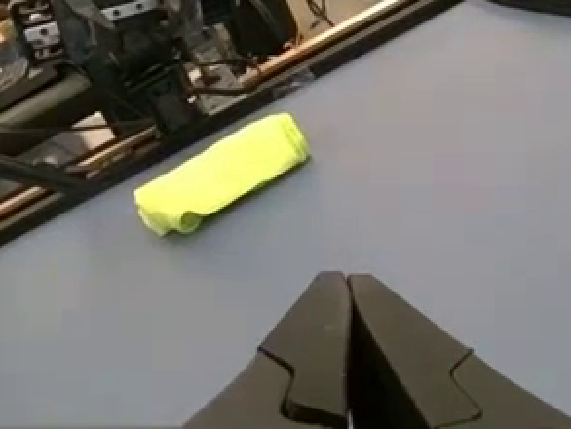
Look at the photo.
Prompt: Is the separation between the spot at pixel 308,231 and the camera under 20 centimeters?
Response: Nope.

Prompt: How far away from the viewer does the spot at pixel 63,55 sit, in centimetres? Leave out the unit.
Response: 54.2

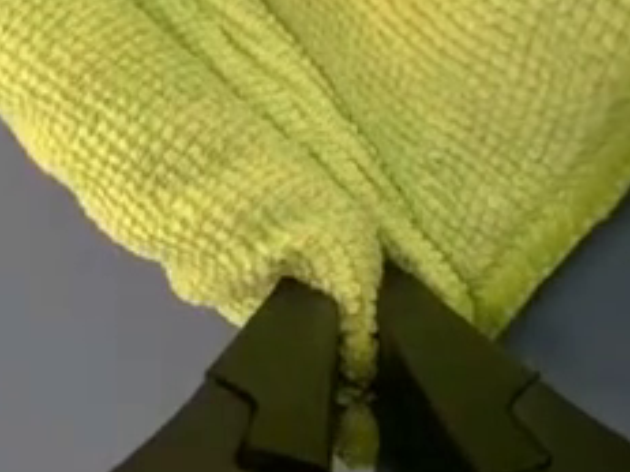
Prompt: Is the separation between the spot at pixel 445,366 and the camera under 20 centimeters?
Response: Yep.

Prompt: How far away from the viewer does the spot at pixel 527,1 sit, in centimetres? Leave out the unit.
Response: 9.6

